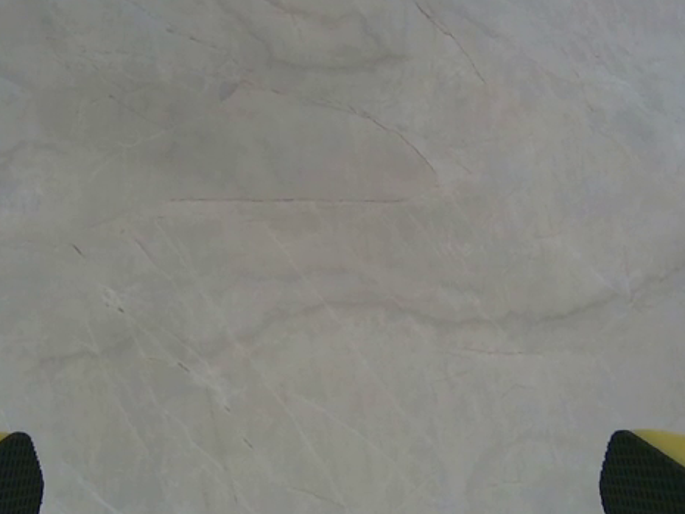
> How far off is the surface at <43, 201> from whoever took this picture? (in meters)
0.212
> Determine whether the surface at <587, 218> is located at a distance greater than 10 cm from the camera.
Yes
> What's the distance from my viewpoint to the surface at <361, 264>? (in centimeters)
25.0
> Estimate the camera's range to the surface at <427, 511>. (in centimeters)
24.7
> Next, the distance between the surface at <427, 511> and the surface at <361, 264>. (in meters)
0.108
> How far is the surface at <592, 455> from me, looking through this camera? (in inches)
10.8
